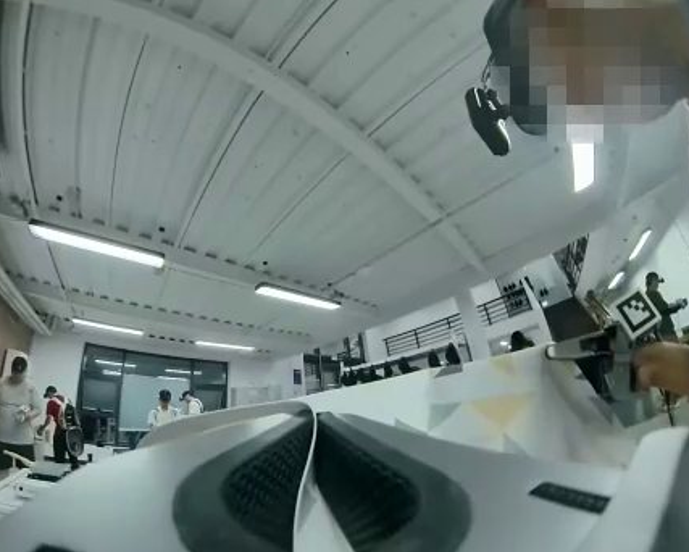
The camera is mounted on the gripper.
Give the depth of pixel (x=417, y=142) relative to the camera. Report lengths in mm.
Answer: approximately 1753mm
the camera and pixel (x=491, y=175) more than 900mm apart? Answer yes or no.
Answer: yes
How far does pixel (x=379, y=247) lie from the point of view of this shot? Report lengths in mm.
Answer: approximately 2939mm
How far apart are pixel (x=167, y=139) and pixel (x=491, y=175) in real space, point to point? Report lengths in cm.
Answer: approximately 270.4cm
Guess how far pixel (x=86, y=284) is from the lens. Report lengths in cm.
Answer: approximately 231.0cm
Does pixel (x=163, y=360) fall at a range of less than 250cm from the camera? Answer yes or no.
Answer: no
